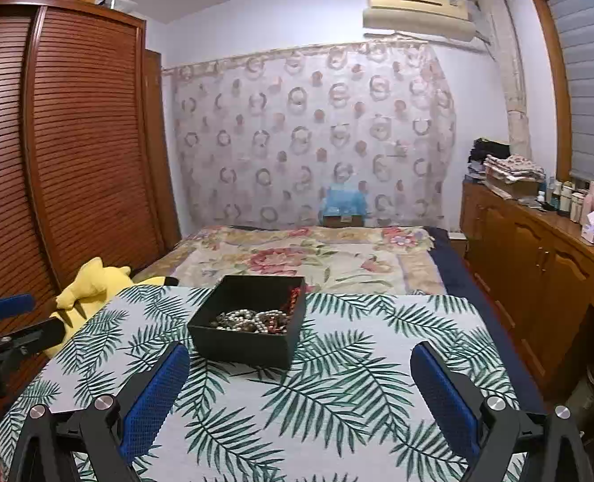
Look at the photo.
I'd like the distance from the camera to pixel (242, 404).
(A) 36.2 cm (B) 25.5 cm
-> (B) 25.5 cm
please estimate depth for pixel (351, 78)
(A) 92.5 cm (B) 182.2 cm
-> (B) 182.2 cm
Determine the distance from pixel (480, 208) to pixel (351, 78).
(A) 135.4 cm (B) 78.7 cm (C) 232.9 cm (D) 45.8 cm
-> (A) 135.4 cm
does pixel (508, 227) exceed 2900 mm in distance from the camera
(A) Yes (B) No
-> (B) No
